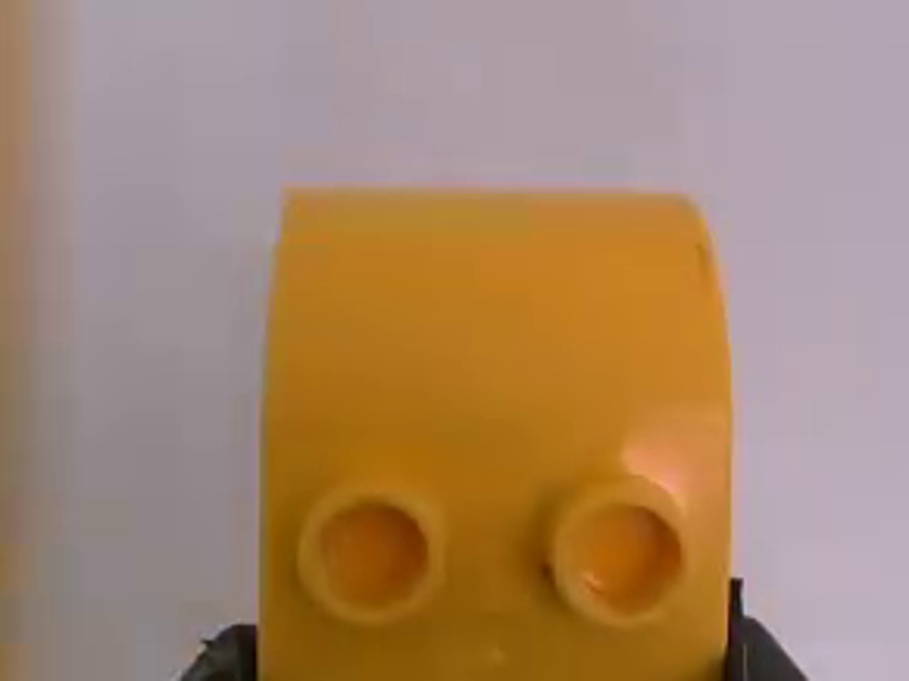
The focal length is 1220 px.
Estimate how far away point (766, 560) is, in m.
0.241
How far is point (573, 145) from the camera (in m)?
0.260
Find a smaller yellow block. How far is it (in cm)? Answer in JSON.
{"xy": [495, 620], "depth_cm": 8.0}
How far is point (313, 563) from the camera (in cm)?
7.8
